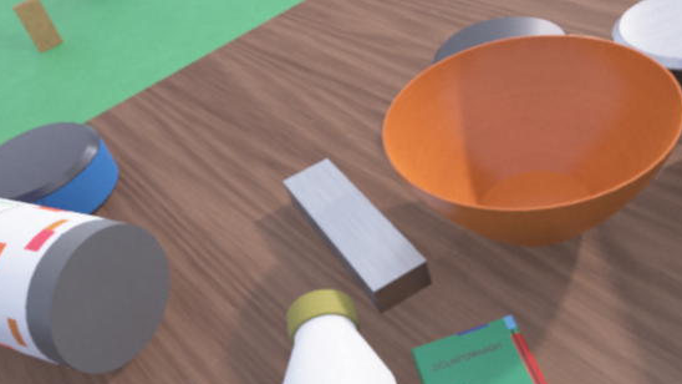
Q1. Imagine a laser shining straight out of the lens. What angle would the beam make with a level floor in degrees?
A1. 38

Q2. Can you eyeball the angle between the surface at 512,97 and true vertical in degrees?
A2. 34

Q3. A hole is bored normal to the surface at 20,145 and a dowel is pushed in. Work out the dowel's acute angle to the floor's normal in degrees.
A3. 0

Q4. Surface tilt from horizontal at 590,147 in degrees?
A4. 50

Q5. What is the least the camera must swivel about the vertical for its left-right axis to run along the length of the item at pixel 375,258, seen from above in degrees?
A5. 63

